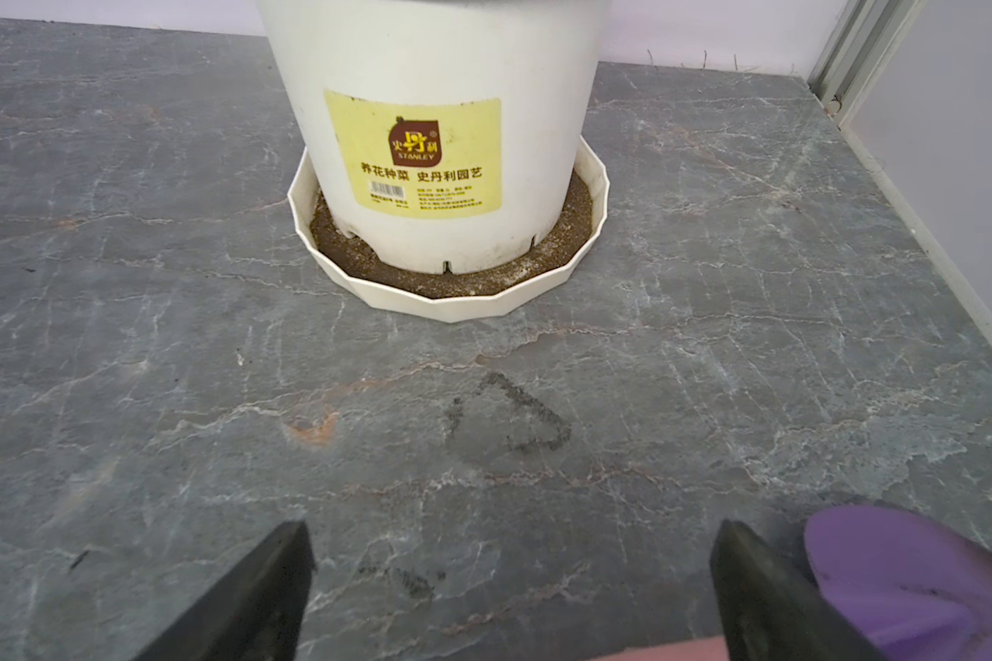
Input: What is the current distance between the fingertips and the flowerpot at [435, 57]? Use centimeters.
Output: approximately 12.5 cm
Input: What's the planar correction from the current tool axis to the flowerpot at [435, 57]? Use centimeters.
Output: left: 2.3 cm, then up: 8.1 cm
